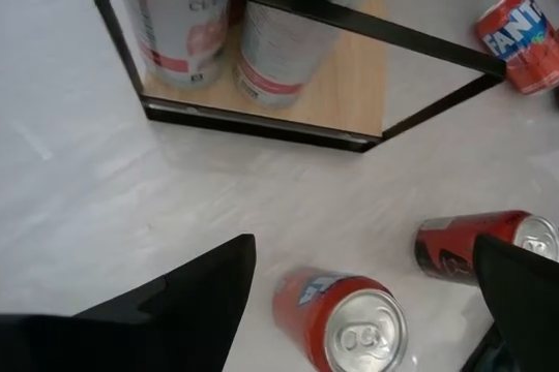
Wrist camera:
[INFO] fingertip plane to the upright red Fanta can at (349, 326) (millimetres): 52
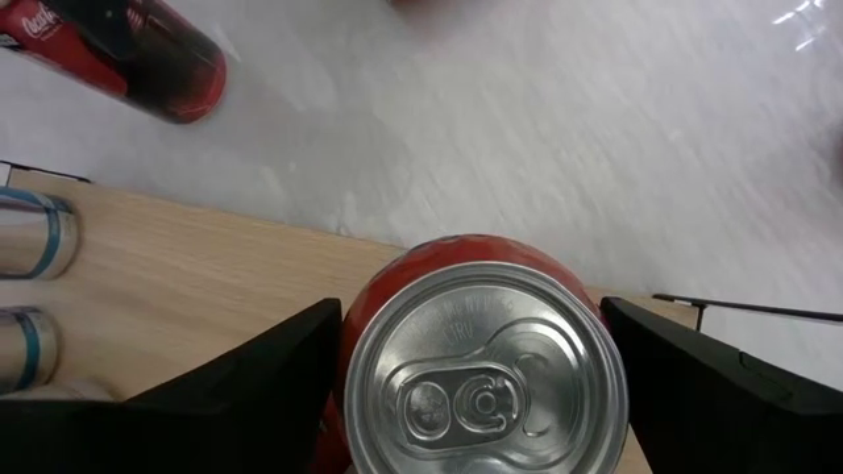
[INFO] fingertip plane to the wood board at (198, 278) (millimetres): 117
